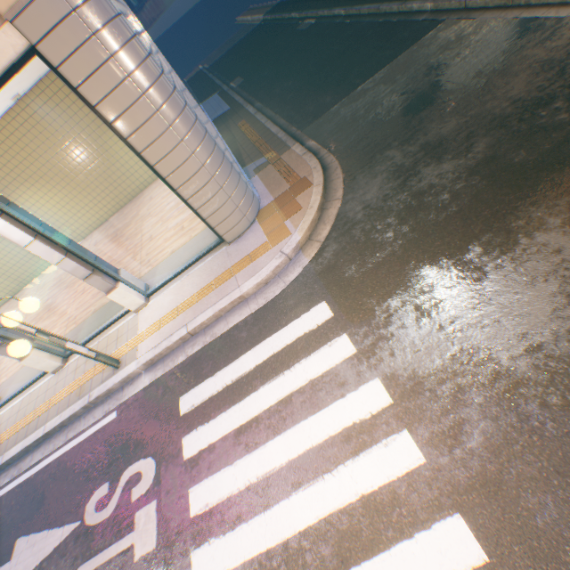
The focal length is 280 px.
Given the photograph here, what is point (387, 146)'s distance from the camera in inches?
242

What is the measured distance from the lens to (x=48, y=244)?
18.1 ft

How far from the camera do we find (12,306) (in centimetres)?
1271

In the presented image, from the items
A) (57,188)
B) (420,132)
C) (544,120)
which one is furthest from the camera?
(57,188)

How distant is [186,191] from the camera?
5586mm

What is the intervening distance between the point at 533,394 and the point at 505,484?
2.96ft

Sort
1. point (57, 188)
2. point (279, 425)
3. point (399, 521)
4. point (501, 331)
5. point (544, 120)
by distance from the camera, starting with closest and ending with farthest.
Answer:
point (399, 521), point (501, 331), point (279, 425), point (544, 120), point (57, 188)

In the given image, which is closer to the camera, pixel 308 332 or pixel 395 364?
pixel 395 364

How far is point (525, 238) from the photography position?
372cm

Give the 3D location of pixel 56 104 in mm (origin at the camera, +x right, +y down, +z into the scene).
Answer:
(-7778, -6140, 9703)

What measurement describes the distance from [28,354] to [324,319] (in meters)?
7.31

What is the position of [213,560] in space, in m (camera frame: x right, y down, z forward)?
(-0.88, 3.37, 3.49)

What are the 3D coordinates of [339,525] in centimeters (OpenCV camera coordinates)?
(59, 259, 307)

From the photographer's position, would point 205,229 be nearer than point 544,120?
No

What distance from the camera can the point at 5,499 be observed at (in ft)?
19.9

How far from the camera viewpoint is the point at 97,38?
398cm

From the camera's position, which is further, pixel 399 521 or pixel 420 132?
pixel 420 132

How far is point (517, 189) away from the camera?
4.15 meters

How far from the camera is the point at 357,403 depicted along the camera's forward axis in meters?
3.65

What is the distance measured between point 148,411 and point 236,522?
2.75m

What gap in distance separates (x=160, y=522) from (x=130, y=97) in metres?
6.36

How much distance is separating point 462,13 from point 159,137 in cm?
873

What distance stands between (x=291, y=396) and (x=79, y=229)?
42.6 feet
